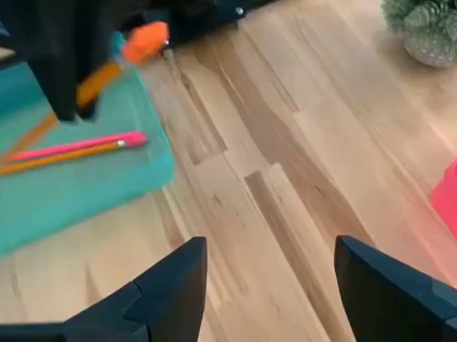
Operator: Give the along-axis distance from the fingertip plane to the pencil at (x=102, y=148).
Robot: around 11.9 in
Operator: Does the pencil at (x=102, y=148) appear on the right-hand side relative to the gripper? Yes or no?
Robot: no
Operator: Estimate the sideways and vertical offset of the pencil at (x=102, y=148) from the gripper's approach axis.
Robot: 6.9 in left / 1.6 in down
